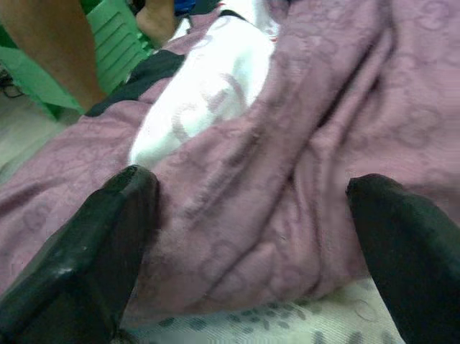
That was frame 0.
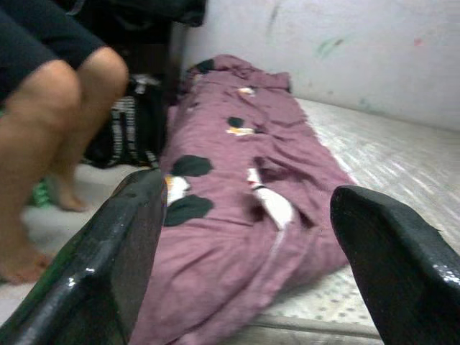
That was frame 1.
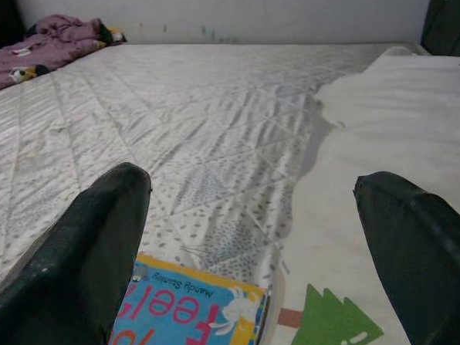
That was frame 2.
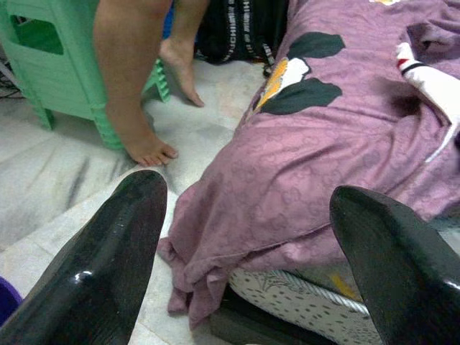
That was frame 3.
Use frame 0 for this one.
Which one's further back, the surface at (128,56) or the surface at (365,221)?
the surface at (128,56)
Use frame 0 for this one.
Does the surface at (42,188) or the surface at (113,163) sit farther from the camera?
the surface at (42,188)
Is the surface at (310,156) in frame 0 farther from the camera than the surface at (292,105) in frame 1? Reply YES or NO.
NO
